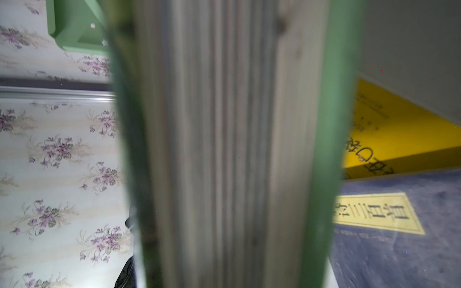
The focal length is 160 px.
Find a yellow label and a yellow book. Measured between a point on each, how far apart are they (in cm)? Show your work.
Yellow label: at (378, 211), depth: about 14.5 cm
Yellow book: at (401, 139), depth: about 13.9 cm
Difference in the image plane: about 6.2 cm
Depth difference = 14.5 - 13.9 = 0.6 cm
Total distance = sqrt(difference in the image plane^2 + depth difference^2) = sqrt(6.2^2 + 0.6^2) = 6.2 cm
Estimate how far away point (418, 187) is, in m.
0.121
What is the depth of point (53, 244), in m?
0.574
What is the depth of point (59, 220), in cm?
59.4
